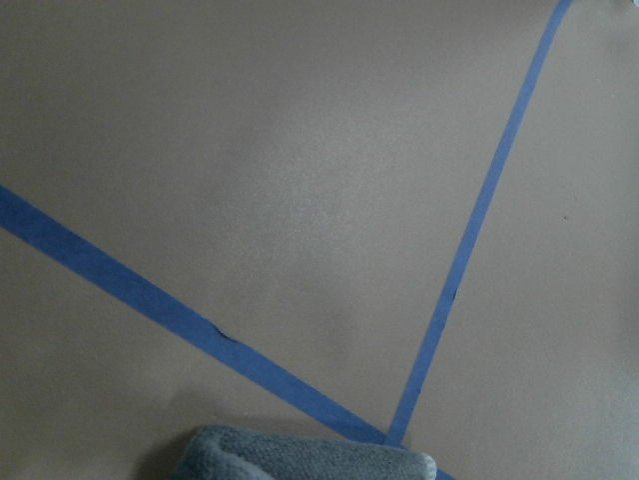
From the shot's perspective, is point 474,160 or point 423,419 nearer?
point 423,419

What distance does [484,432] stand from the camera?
9.66 inches

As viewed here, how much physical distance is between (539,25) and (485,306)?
0.197m

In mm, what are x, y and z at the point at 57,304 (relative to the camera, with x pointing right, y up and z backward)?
(-82, -19, -144)

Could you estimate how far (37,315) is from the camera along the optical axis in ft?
0.462

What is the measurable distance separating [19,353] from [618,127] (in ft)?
1.346

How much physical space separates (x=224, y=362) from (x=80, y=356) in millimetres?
48

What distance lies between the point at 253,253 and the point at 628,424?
313 mm

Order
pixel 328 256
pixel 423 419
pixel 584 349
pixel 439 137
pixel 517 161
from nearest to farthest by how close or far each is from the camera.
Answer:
pixel 328 256 → pixel 423 419 → pixel 439 137 → pixel 517 161 → pixel 584 349

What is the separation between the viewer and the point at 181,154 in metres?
0.170

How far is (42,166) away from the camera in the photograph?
145 mm

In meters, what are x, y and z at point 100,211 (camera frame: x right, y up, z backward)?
(-0.072, 0.010, -0.153)

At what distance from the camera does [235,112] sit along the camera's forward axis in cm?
18.3

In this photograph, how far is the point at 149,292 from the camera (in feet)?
0.522

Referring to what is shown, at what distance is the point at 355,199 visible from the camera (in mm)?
212

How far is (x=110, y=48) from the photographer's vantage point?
15.9cm

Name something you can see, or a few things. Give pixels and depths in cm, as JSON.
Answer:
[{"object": "towel", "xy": [299, 458], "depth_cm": 17.1}]

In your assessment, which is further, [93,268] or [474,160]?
[474,160]
